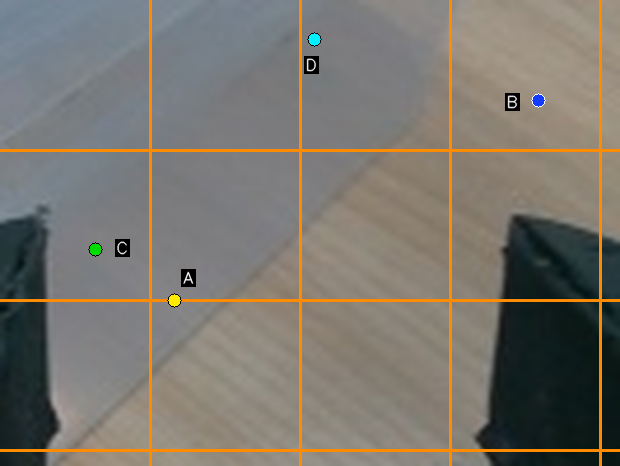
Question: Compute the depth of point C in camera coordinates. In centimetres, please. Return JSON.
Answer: {"result_cm": 17.1}

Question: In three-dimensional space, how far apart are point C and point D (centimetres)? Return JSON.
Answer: {"result_cm": 5.8}

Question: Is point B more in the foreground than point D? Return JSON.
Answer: {"result": false}

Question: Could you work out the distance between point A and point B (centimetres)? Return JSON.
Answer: {"result_cm": 12.0}

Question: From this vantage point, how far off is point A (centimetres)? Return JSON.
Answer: {"result_cm": 21.1}

